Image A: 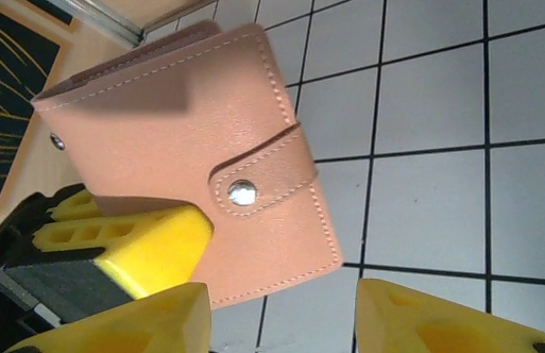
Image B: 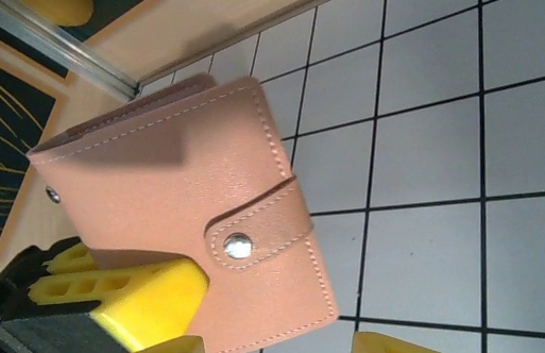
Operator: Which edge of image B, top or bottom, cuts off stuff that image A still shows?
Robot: bottom
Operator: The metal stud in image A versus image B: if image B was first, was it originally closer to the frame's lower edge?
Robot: yes
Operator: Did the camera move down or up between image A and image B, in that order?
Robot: up
